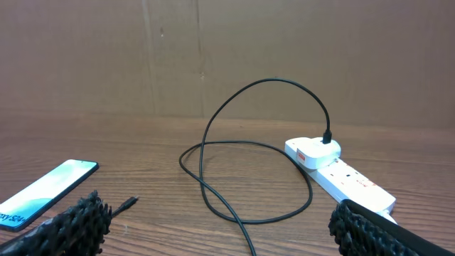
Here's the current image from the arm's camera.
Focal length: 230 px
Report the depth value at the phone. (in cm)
About 35.2 centimetres
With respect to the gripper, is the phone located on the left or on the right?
Left
